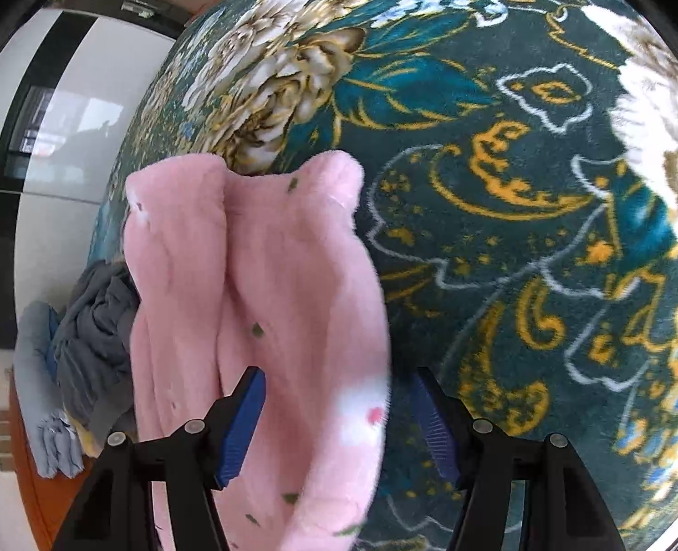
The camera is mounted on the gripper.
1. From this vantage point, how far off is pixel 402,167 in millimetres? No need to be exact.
132 mm
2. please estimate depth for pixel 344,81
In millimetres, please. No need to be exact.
163 mm
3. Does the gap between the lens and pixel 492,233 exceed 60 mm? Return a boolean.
True
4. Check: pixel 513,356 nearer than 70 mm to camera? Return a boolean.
False
